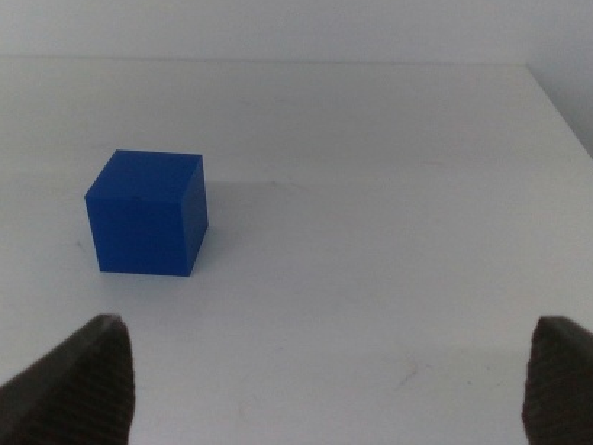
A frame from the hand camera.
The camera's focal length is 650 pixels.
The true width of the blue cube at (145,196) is 70 millimeters.
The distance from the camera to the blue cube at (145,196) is 338 millimeters.
